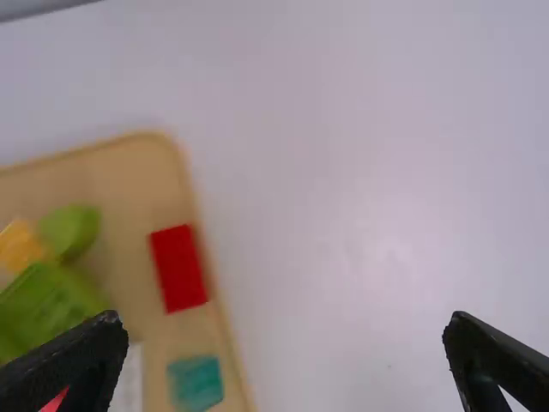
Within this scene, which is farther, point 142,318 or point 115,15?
point 115,15

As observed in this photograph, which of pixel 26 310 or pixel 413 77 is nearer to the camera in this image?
pixel 26 310

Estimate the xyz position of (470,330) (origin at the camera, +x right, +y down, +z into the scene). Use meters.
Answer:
(0.047, 0.030, 0.083)

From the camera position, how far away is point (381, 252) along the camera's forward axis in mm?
290

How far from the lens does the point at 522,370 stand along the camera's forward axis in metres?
0.065

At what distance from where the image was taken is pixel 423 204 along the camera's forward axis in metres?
0.296

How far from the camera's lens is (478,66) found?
1.020 feet

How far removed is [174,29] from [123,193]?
15.5 centimetres

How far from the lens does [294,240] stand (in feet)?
0.944

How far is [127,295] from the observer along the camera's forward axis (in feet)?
0.898

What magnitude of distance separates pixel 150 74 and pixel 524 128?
34.5 cm

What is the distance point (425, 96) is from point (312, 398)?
0.930ft

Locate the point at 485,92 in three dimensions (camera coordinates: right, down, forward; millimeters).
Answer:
(190, -109, 309)

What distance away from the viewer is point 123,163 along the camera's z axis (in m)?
0.283

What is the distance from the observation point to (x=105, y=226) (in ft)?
0.911

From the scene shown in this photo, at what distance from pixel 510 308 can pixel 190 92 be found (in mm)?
341

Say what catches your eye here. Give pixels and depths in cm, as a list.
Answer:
- wooden tray (136, 175): 28.3 cm

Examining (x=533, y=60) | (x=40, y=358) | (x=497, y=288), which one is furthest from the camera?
(x=533, y=60)
